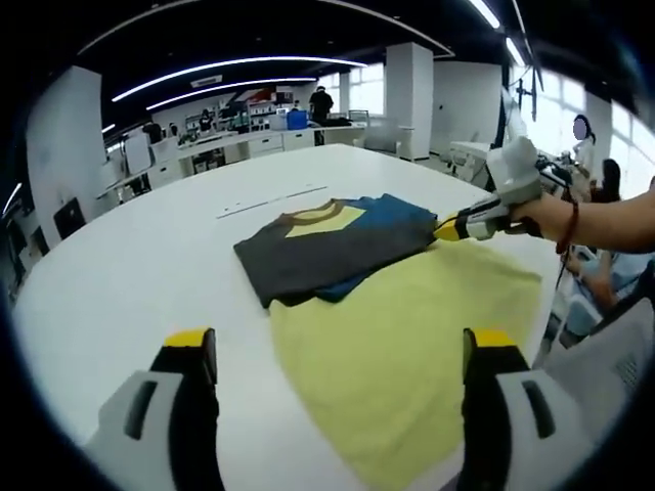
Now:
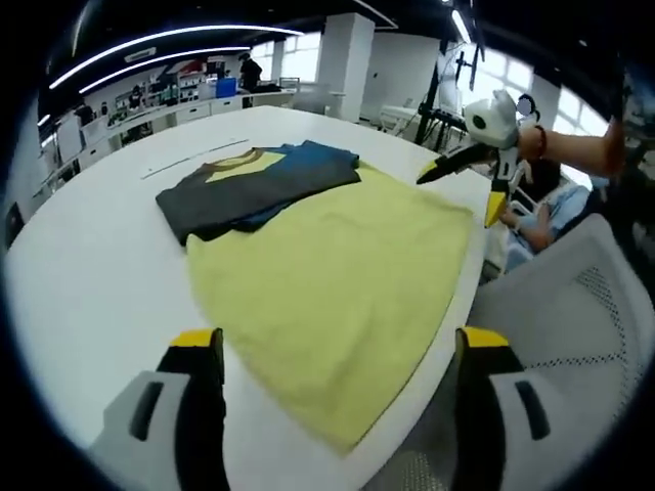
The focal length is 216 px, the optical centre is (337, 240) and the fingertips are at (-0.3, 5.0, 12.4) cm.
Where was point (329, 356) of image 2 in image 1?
[393, 424]
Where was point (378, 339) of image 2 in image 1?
[438, 412]
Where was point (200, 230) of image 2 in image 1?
[283, 296]
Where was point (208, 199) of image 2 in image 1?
[289, 259]
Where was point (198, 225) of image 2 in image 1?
[281, 291]
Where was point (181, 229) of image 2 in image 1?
[264, 291]
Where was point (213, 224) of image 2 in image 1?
[296, 291]
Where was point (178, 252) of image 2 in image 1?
[260, 313]
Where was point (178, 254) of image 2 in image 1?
[260, 315]
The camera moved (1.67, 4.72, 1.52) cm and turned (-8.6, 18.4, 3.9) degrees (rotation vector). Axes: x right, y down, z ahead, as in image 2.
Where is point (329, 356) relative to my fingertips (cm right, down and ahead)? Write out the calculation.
In image 1: (393, 424)
Lens distortion: too large to triangulate
Estimated depth ≈ 14.1 cm
Right of the camera ≈ -0.6 cm
Down from the camera ≈ 8.4 cm
Offset = (right, down, depth) - fingertips = (-0.6, 8.4, 14.1) - (-0.3, 5.0, 12.4) = (-0.3, 3.4, 1.7) cm
Between the fingers? no
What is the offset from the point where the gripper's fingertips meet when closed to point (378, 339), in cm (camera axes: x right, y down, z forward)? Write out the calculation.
In image 1: (438, 412)
Lens distortion: too large to triangulate
Estimated depth ≈ 15.7 cm
Right of the camera ≈ 3.2 cm
Down from the camera ≈ 7.8 cm
Offset = (right, down, depth) - fingertips = (3.2, 7.8, 15.7) - (-0.3, 5.0, 12.4) = (3.5, 2.8, 3.3) cm
Between the fingers? no
